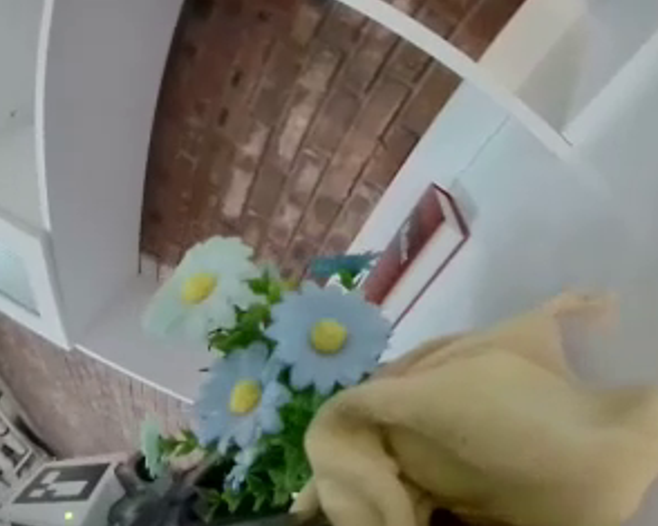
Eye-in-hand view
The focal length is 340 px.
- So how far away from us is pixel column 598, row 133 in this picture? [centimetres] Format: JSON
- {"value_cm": 22.6}
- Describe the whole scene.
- A tilted view shows white surfaces and frames in front of a brick-patterned wall. Pale blue and white daisy-like flowers with green leaves are near the bottom, with a red-covered book behind them. A yellowish cloth fills much of the lower right.
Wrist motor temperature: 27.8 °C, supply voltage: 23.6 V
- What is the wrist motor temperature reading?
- The wrist motor temperature reads 27.8 °C.
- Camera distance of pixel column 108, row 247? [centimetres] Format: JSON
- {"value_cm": 65.2}
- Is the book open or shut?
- It is shut.
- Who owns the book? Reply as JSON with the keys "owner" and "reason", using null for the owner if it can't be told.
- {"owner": null, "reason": "The photo does not show who owns the book."}
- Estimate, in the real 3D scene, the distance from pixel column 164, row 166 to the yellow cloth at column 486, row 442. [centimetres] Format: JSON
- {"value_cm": 80.6}
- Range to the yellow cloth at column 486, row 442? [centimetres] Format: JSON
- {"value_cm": 8.1}
